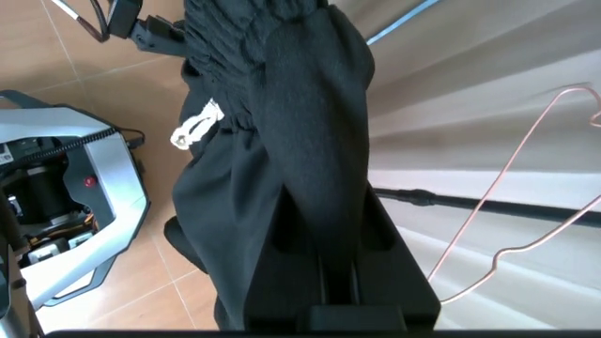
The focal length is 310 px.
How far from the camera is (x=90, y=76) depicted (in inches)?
43.09

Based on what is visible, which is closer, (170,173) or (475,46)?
(475,46)

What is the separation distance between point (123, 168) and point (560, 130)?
1.070 metres

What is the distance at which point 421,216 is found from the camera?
989 millimetres

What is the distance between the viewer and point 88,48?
42.90 inches

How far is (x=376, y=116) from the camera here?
93.2 centimetres

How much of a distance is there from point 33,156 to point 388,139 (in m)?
1.095

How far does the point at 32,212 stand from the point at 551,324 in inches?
54.33

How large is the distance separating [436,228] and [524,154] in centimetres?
39.8

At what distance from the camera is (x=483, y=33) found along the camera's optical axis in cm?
60.7

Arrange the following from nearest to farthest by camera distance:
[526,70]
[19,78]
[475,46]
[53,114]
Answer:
[526,70], [475,46], [53,114], [19,78]

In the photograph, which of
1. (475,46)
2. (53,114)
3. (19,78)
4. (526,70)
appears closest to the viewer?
(526,70)

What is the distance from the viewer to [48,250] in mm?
913

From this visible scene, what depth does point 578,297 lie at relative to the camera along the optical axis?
60.5 cm

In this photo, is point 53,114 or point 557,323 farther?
point 53,114

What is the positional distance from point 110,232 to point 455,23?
1068 mm

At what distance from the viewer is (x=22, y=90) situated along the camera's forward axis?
102.1cm

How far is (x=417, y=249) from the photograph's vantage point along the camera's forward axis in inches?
43.23

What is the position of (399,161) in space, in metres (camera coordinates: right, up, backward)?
(0.313, 0.024, -0.954)

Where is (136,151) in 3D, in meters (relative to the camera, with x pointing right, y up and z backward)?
(-0.626, 0.069, -1.155)

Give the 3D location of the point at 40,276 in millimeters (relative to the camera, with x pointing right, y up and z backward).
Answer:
(-743, -306, -856)

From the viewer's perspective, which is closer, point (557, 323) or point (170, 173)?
point (557, 323)

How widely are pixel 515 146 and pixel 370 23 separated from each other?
485 millimetres
